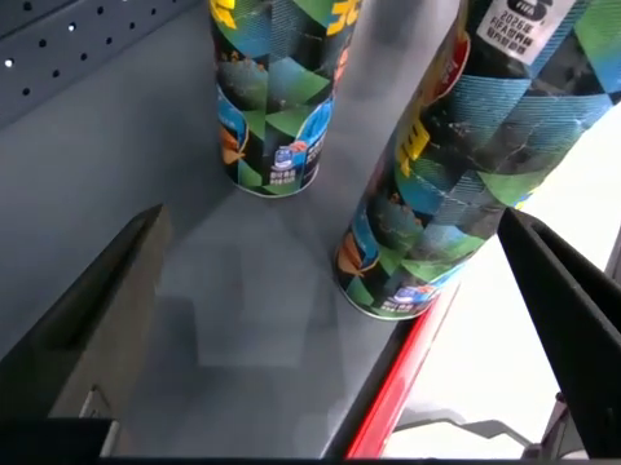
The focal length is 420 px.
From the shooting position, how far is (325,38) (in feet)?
0.620

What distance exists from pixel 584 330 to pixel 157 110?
29.5cm

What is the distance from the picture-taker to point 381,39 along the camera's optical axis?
379 mm

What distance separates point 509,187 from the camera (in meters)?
0.142

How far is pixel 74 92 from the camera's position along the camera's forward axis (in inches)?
12.12

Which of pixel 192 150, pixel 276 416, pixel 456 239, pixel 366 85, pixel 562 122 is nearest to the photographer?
pixel 562 122

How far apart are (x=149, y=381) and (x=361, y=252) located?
124 mm

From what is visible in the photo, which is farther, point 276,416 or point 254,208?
point 254,208

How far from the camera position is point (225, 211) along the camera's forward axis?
0.268m

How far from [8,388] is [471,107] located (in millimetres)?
130

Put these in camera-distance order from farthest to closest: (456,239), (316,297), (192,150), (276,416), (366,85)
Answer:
1. (366,85)
2. (192,150)
3. (316,297)
4. (276,416)
5. (456,239)

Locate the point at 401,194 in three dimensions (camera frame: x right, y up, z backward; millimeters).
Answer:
(36, 15, -166)

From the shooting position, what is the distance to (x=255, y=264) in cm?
24.9

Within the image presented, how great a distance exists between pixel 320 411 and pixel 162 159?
18.8 centimetres

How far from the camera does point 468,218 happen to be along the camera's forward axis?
158mm

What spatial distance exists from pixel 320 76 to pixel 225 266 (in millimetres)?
117

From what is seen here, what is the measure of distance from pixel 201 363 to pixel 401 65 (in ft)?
0.944

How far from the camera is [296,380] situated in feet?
0.708

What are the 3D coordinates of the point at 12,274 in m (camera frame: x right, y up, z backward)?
(-0.164, -0.023, -0.230)

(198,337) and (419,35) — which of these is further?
(419,35)

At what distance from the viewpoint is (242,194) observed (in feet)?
0.904

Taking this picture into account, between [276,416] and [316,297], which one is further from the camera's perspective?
[316,297]

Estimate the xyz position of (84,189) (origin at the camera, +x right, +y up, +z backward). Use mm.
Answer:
(-142, 27, -265)
